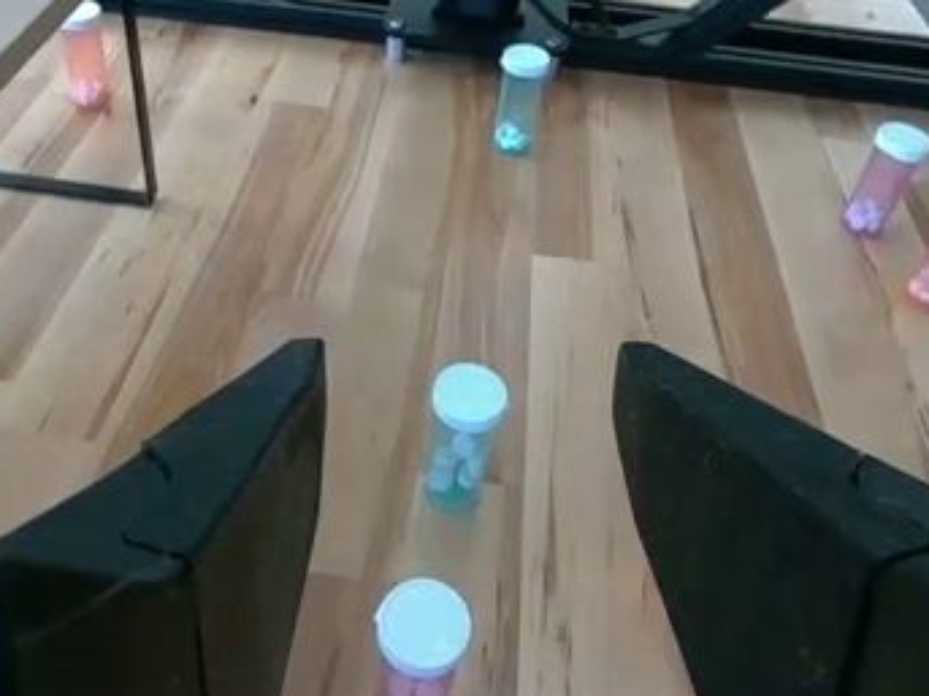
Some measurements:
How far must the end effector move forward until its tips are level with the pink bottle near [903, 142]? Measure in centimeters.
Roughly 34.9 centimeters ahead of the tips.

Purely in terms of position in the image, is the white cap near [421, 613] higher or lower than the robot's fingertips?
In the image, the white cap near [421, 613] appears lower than the robot's fingertips.

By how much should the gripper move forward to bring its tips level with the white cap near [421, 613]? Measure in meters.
0.100 meters ahead.

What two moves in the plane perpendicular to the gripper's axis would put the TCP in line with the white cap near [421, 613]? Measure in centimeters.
The gripper should go 0.6 centimeters left and 13.1 centimeters down.

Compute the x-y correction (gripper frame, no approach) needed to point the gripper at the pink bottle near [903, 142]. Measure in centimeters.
You'd move 24.8 centimeters right and 5.6 centimeters down.

